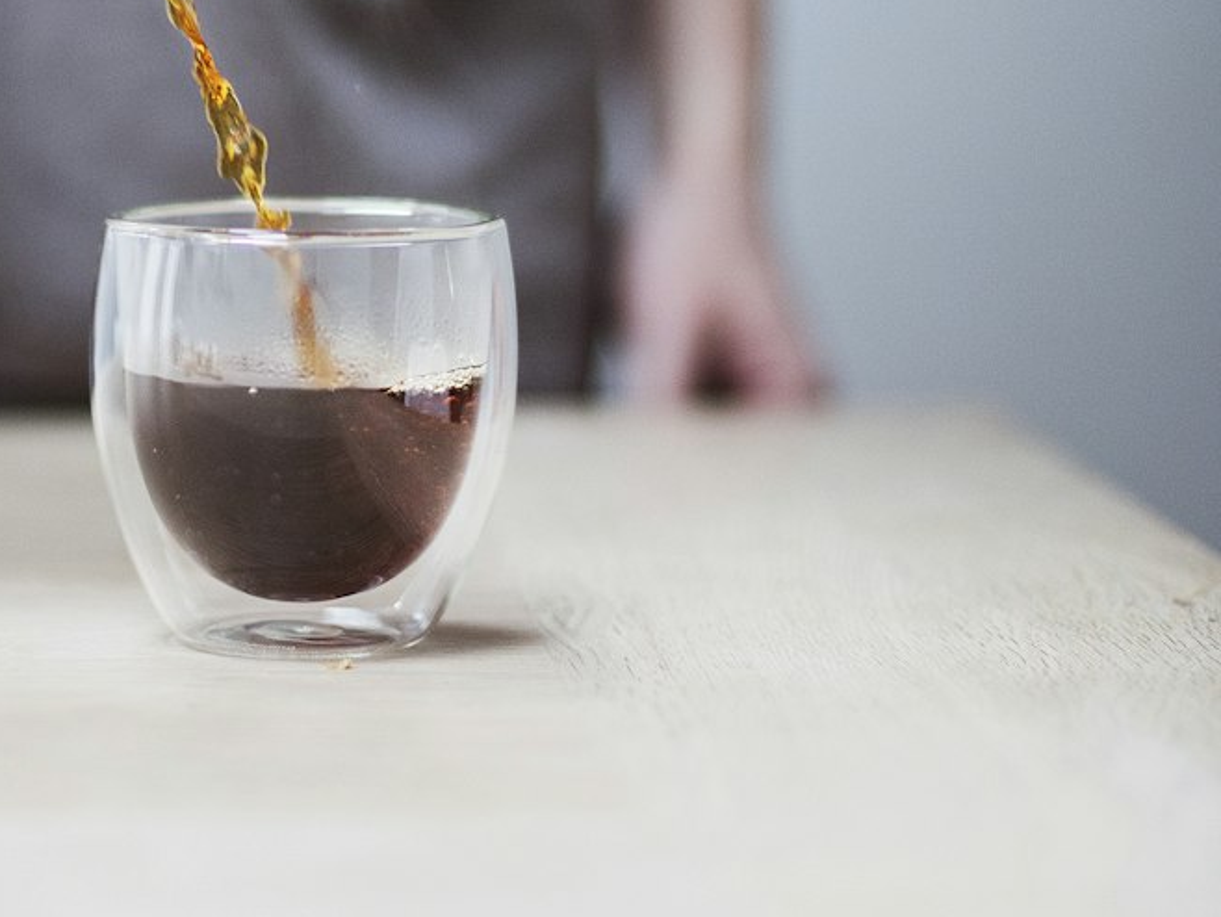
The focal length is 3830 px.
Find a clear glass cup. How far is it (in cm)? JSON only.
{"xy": [301, 416], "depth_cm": 70.9}
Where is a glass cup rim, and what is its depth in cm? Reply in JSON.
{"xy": [340, 232], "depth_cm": 76.2}
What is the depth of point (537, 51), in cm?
111.2
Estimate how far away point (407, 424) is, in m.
0.716
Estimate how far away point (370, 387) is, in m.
0.711
